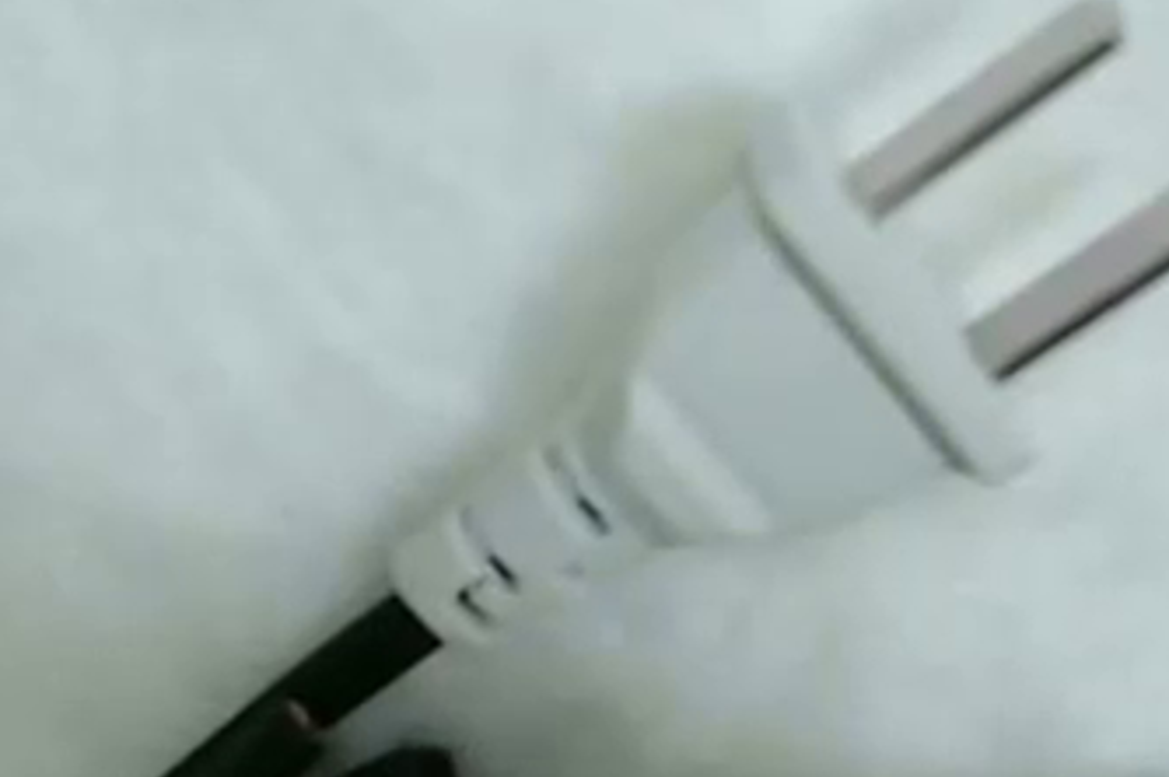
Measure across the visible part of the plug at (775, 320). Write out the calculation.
True size ≈ 2.0 cm
Endpoints: (682, 238), (948, 472)
Size in pixels = √((948 - 682)² + (472 - 238)²) = 354 px
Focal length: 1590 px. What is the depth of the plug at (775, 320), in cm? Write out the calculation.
Depth = focal length · true size / size in pixels = 1590 · 2.0 / 354 = 9.0 cm
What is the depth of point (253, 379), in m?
0.102
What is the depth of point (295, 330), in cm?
10.0
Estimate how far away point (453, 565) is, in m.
0.102
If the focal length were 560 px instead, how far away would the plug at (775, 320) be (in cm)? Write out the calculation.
Depth = focal length · true size / size in pixels = 560 · 2.0 / 354 = 3.2 cm
